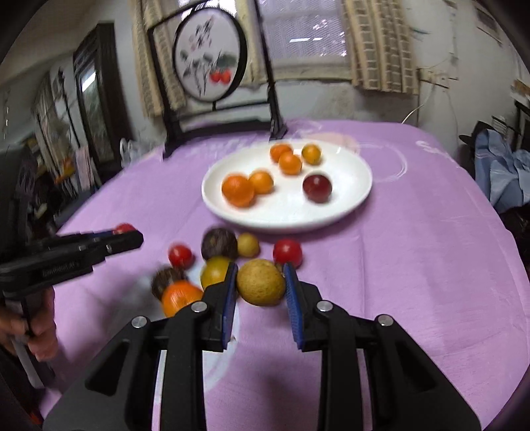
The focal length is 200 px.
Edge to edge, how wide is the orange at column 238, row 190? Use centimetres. roughly 4.8 cm
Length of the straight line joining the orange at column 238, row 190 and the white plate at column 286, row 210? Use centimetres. roughly 6.7 cm
